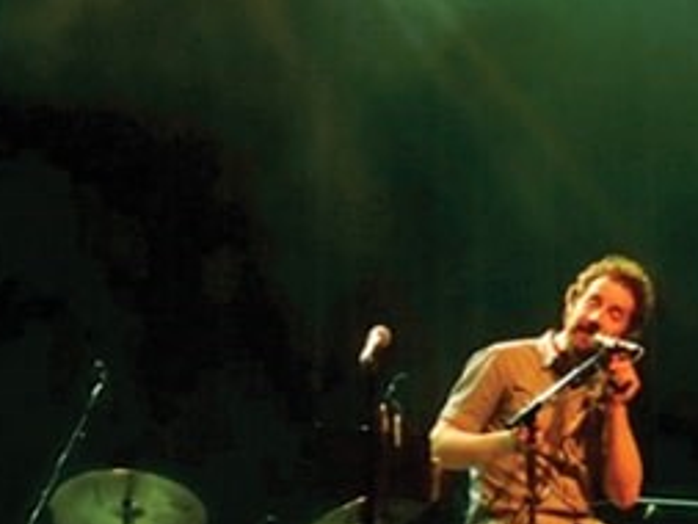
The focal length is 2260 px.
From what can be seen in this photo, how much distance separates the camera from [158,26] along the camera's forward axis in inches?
392

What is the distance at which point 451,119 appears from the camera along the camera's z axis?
10.2 m

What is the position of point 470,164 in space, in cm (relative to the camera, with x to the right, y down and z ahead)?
(55, -44, 1021)

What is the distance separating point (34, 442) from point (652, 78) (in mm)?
3296

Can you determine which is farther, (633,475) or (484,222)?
(484,222)

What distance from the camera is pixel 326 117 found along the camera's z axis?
1006cm

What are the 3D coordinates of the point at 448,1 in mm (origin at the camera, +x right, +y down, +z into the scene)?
(448, -1178, 10235)

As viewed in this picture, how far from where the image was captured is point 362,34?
10.1m

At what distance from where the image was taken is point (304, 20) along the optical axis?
10086 millimetres

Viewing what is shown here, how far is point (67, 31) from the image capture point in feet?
32.4

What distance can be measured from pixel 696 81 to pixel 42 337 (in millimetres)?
3264

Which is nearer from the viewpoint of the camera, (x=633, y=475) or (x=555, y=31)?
(x=633, y=475)

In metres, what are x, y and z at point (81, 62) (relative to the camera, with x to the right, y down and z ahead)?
(-1.14, -0.86, 9.87)

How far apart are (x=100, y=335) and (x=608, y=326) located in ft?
9.64

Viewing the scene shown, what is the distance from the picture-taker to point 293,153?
10020 millimetres

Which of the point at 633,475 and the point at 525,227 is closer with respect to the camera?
the point at 633,475

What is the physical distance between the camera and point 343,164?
33.0ft

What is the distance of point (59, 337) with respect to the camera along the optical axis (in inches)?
379

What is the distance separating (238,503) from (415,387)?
3.07 feet

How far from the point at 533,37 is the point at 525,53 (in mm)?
93

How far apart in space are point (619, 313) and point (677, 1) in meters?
3.49
